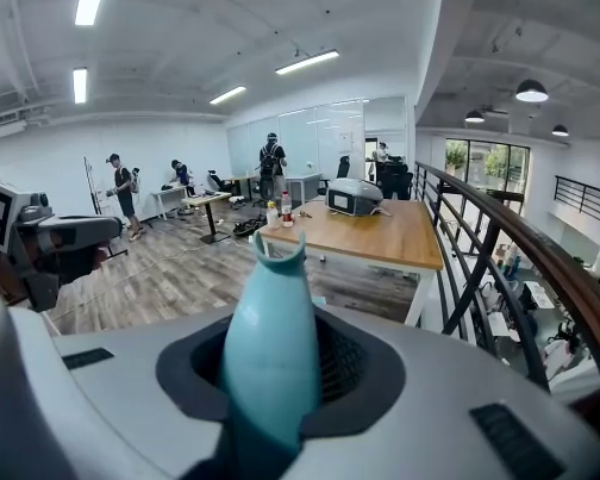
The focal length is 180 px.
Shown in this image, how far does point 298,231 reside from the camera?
1085 millimetres

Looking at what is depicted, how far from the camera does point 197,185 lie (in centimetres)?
491.5

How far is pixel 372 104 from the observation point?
351.3cm

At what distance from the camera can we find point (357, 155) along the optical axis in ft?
11.914

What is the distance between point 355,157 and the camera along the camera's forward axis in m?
3.674

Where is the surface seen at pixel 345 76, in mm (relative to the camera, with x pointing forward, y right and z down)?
(2939, 1074, -3487)

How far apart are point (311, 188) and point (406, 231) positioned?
3.551 metres

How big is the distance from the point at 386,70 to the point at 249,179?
4.523 m

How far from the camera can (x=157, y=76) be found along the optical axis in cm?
249.3

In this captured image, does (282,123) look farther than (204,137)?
No

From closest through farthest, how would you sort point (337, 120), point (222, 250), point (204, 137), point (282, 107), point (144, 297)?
point (144, 297) < point (222, 250) < point (337, 120) < point (282, 107) < point (204, 137)

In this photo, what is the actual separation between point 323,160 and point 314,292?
336.4 centimetres

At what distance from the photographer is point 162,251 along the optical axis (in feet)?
8.165

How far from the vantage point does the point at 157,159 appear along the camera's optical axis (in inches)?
146.35

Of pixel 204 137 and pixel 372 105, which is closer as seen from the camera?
pixel 372 105

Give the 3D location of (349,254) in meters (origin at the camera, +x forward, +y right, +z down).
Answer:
(0.858, 0.235, 0.071)

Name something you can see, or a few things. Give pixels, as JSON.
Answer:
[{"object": "teal handle", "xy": [272, 351]}]

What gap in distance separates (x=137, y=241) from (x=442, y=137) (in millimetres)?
8880
